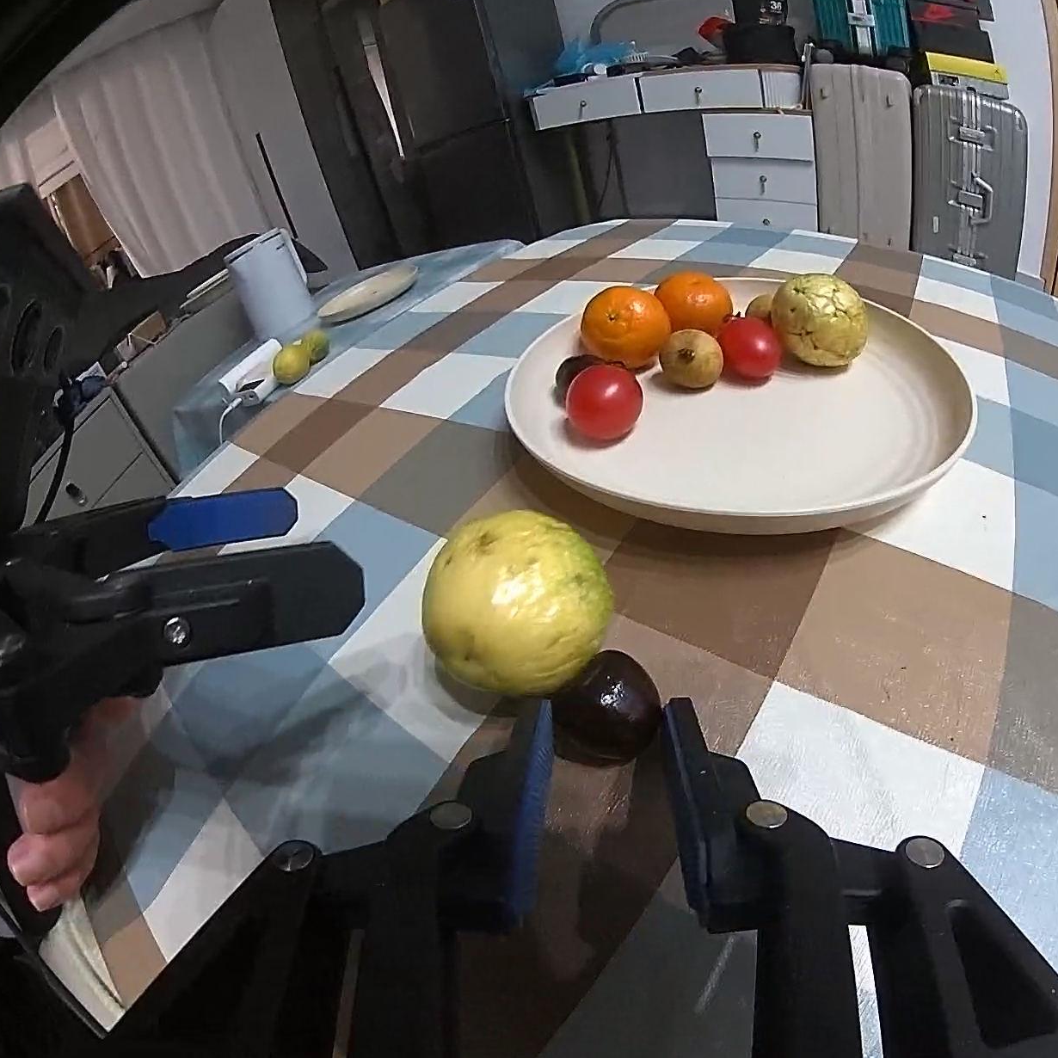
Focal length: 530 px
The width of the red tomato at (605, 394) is 30 mm.
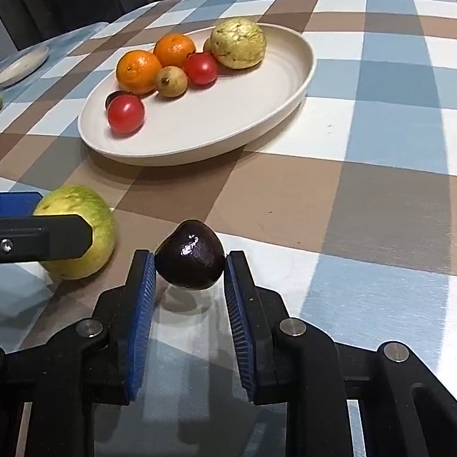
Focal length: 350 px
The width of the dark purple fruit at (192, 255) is 23 mm.
